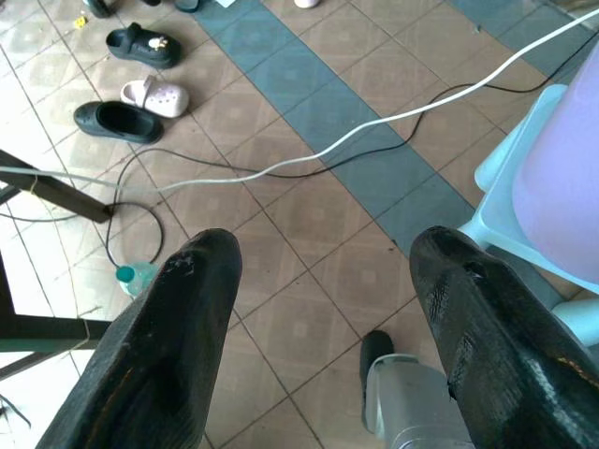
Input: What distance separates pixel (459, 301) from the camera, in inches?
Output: 2.8 in
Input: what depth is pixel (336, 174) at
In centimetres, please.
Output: 88.4 cm
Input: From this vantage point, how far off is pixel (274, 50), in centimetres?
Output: 100.4 cm
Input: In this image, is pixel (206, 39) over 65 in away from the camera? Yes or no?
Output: No
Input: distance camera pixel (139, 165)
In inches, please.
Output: 38.2 in
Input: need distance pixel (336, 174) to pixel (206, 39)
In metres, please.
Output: 0.555 m
